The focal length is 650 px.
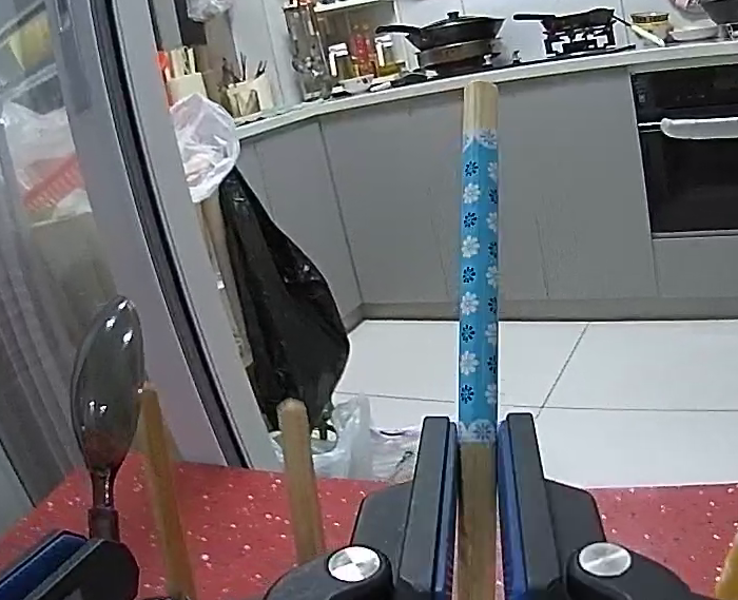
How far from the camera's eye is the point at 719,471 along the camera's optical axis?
114.5cm

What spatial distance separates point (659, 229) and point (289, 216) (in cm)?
119.7

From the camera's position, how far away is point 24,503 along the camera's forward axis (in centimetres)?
108.1

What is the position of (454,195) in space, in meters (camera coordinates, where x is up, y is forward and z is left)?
(0.324, 1.992, -0.264)

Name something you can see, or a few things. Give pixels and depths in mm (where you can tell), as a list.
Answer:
- spoon [107,388]: 179 mm
- blue flowered band [479,251]

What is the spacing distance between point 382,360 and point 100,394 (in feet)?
6.142

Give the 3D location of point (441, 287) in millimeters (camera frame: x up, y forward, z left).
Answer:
(42, 2160, -240)

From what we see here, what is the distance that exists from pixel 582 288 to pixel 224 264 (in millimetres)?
1287

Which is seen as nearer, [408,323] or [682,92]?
[682,92]

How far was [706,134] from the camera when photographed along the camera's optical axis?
146.6cm

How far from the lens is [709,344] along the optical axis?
1589mm

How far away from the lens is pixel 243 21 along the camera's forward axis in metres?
2.288

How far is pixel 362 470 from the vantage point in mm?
845

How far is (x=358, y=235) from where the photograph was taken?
2.249m

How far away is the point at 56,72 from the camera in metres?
0.553

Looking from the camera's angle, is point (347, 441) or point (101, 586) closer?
point (101, 586)

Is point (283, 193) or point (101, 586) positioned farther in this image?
point (283, 193)

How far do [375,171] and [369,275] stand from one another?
0.384 m
